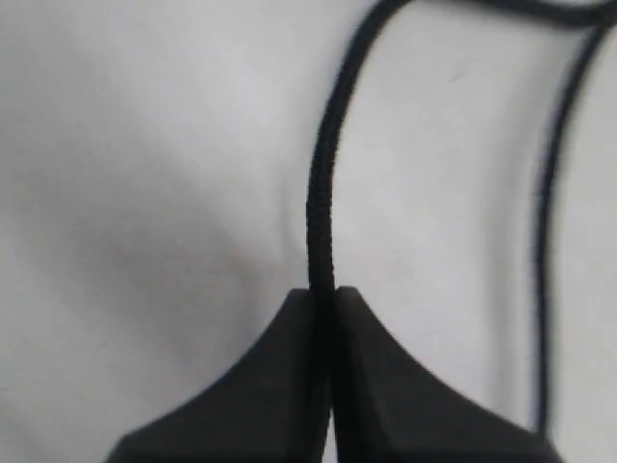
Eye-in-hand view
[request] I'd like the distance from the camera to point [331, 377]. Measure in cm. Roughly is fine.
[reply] 11 cm
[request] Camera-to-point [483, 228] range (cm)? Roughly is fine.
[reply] 17 cm
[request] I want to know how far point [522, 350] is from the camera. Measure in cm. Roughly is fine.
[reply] 18 cm
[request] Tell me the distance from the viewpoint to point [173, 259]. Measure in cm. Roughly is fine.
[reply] 15 cm
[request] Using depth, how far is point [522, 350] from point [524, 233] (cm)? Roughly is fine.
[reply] 4 cm
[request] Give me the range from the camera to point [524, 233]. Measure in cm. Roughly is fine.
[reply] 18 cm
